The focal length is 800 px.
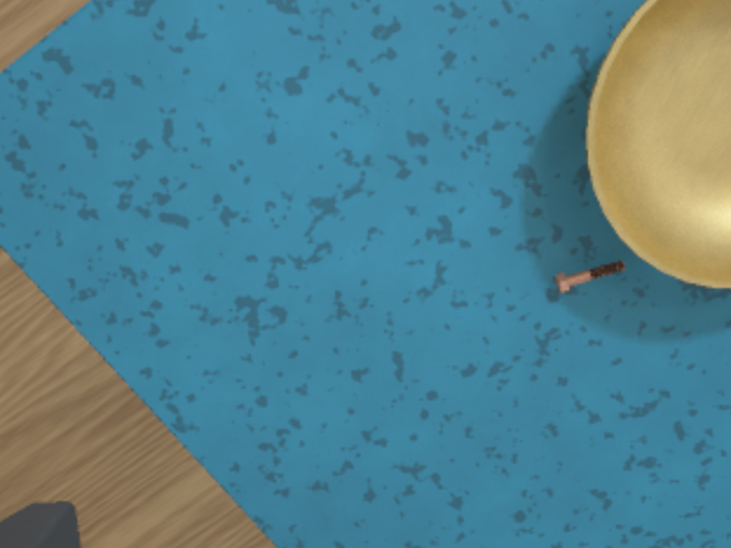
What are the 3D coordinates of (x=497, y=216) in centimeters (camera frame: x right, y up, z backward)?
(6.7, 2.9, -40.5)

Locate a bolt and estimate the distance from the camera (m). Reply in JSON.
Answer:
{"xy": [586, 275], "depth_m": 0.410}

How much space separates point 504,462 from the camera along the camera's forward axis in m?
0.456

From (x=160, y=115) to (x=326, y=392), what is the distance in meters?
0.169

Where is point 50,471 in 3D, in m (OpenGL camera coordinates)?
(-0.519, -0.325, -1.334)

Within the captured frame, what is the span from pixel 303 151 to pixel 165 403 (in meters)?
0.159

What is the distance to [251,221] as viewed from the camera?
1.322 ft

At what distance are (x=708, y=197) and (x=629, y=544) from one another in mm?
213

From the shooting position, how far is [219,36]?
0.371 m

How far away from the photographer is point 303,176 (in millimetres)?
396

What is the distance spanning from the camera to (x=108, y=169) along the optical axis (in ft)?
1.286

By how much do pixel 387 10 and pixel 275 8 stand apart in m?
0.052

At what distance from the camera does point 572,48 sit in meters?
0.377

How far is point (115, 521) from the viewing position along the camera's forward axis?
1.371 meters

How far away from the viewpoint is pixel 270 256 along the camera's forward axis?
410mm
